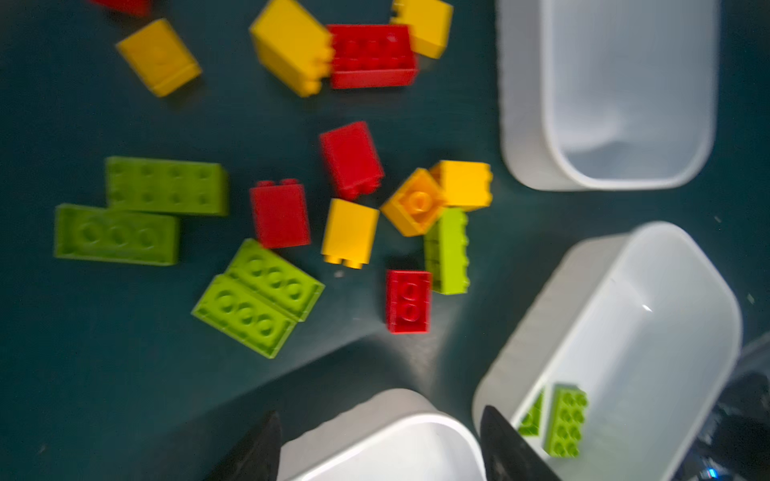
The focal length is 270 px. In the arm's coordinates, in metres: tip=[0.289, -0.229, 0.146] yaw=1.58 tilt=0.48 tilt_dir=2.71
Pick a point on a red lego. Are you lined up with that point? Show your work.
Red lego: pixel (279, 207)
Where the gripper would land: (342, 320)
Error right in the image ≈ -0.045 m
Error up in the image ≈ 0.082 m
Image right, in the arm's axes = (cos(yaw), sin(yaw)) = (cos(1.58), sin(1.58)) = (-0.009, 1.000)
Image up, in the arm's axes = (-sin(yaw), cos(yaw)) = (-1.000, -0.009)
Move = error right × image right + error up × image up = -0.045 × (-0.009, 1.000) + 0.082 × (-1.000, -0.009) = (-0.082, -0.046) m
Goal = tip + move = (0.289, -0.229) + (-0.082, -0.046) = (0.207, -0.275) m
Length of the move = √((-0.082)² + (-0.046)²) = 0.094 m
Lined up (within 0.02 m)? 0.094 ≥ 0.02, so no
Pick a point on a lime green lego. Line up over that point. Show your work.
Lime green lego: pixel (97, 234)
Where the gripper would land: (342, 320)
Error right in the image ≈ -0.161 m
Error up in the image ≈ 0.066 m
Image right, in the arm's axes = (cos(yaw), sin(yaw)) = (cos(1.58), sin(1.58)) = (-0.009, 1.000)
Image up, in the arm's axes = (-sin(yaw), cos(yaw)) = (-1.000, -0.009)
Move = error right × image right + error up × image up = -0.161 × (-0.009, 1.000) + 0.066 × (-1.000, -0.009) = (-0.065, -0.162) m
Goal = tip + move = (0.289, -0.229) + (-0.065, -0.162) = (0.224, -0.391) m
Length of the move = √((-0.065)² + (-0.162)²) = 0.175 m
Already lined up (within 0.02 m)? 0.175 ≥ 0.02, so no
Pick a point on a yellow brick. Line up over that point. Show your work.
Yellow brick: pixel (153, 51)
Where the gripper would land: (342, 320)
Error right in the image ≈ -0.123 m
Error up in the image ≈ 0.179 m
Image right, in the arm's axes = (cos(yaw), sin(yaw)) = (cos(1.58), sin(1.58)) = (-0.009, 1.000)
Image up, in the arm's axes = (-sin(yaw), cos(yaw)) = (-1.000, -0.009)
Move = error right × image right + error up × image up = -0.123 × (-0.009, 1.000) + 0.179 × (-1.000, -0.009) = (-0.178, -0.125) m
Goal = tip + move = (0.289, -0.229) + (-0.178, -0.125) = (0.111, -0.354) m
Length of the move = √((-0.178)² + (-0.125)²) = 0.218 m
Already lined up (within 0.02 m)? 0.218 ≥ 0.02, so no
